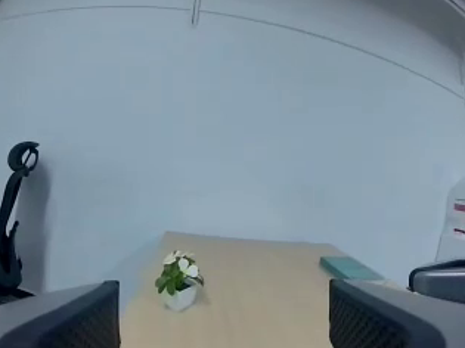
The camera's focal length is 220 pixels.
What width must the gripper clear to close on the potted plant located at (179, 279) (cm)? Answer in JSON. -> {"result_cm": 10.9}
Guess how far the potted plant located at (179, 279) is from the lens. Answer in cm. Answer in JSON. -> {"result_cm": 48.8}
